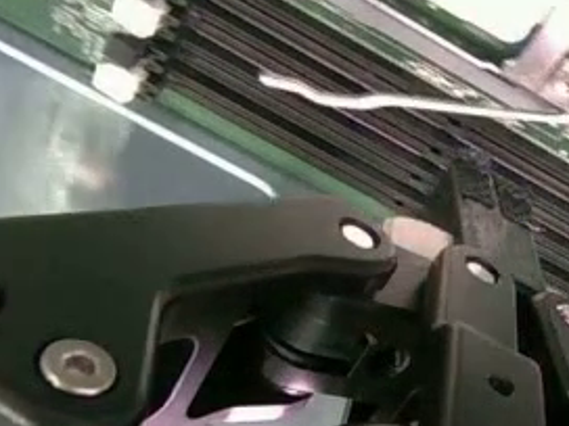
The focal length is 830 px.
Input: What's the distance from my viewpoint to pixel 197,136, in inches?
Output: 9.1 inches.
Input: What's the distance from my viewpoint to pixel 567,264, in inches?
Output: 8.6 inches.
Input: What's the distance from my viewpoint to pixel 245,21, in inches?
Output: 8.2 inches.
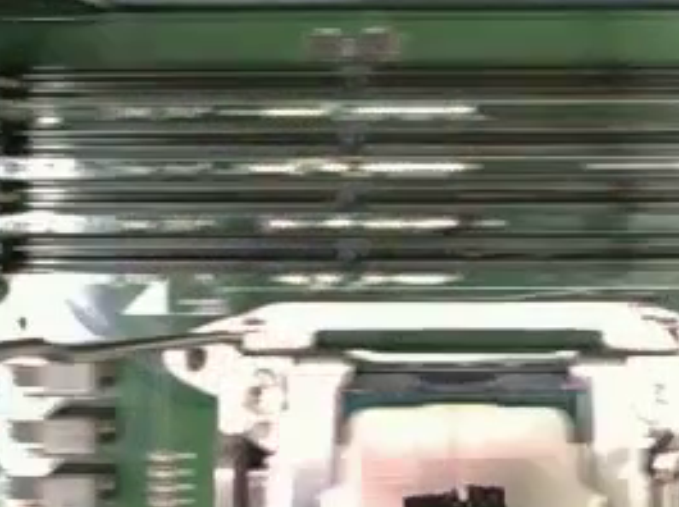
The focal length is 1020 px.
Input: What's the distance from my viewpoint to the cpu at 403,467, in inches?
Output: 7.1 inches.
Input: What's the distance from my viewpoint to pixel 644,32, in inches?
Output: 6.9 inches.
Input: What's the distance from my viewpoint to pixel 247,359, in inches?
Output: 7.3 inches.
